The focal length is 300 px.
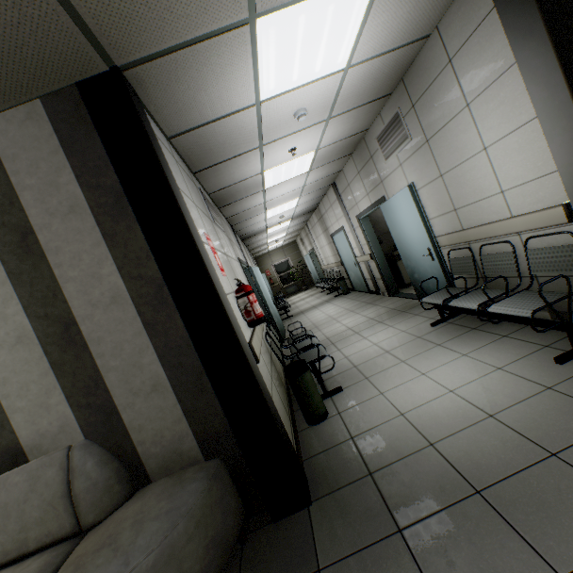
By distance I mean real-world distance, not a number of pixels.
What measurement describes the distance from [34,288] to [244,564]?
226 centimetres

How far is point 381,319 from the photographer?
231 inches

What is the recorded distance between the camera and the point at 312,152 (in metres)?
5.14

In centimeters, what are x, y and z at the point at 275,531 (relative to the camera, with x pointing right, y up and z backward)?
(-7, -167, -207)

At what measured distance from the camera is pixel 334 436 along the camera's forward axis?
9.29ft

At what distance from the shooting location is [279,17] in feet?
7.07

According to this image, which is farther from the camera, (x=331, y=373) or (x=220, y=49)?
(x=331, y=373)

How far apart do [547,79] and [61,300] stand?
3930 millimetres

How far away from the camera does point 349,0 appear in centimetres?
226

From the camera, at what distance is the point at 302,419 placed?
339 centimetres

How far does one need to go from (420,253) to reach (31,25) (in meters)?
4.91

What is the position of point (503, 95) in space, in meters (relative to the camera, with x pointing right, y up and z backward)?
(1.98, 1.74, -2.70)

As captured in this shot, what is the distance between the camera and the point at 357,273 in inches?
372

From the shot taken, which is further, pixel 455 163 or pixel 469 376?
pixel 455 163

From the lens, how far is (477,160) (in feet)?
10.8

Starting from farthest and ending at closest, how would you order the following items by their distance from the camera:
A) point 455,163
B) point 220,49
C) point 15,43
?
point 455,163, point 220,49, point 15,43

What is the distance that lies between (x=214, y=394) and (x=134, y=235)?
1233 millimetres

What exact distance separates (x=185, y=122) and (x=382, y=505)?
11.5 feet

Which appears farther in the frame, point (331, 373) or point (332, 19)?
point (331, 373)

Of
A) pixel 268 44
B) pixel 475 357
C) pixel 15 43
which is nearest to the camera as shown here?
pixel 15 43

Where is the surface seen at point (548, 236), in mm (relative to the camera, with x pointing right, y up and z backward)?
(2517, 483, -2852)

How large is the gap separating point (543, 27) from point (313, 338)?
4019mm

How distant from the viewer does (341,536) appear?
5.98 ft
